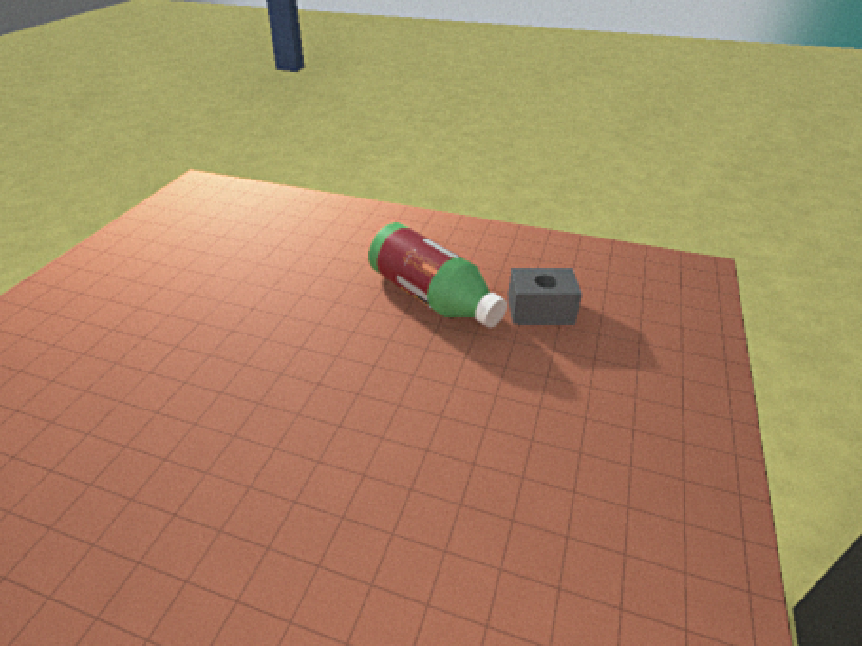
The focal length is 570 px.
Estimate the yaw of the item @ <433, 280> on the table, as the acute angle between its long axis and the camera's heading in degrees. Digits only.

44

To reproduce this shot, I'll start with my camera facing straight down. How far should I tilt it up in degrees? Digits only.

51

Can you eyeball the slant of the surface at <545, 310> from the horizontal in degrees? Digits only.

90

